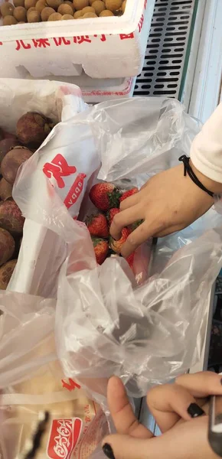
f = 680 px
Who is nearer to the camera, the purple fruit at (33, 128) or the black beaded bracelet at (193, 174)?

the black beaded bracelet

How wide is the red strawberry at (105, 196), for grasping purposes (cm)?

4.6 cm

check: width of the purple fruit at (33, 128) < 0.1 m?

yes

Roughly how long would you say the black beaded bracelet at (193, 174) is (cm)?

7.0 cm

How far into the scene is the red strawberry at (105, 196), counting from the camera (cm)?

108.8 cm

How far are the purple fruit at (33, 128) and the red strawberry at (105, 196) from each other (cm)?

17.6 cm

